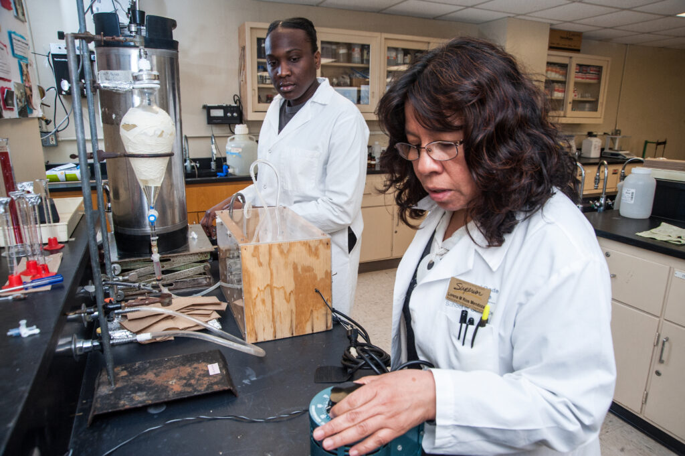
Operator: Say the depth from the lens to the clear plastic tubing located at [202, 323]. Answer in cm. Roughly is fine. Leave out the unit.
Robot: 124
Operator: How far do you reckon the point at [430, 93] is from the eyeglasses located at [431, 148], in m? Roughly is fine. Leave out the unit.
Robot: 0.11
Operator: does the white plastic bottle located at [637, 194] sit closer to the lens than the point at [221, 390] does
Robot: no
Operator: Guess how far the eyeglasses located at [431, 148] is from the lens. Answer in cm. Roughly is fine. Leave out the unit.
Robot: 101
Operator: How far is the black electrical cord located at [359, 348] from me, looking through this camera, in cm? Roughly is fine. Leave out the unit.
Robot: 114
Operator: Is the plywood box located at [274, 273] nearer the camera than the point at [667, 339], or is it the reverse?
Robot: plywood box located at [274, 273]
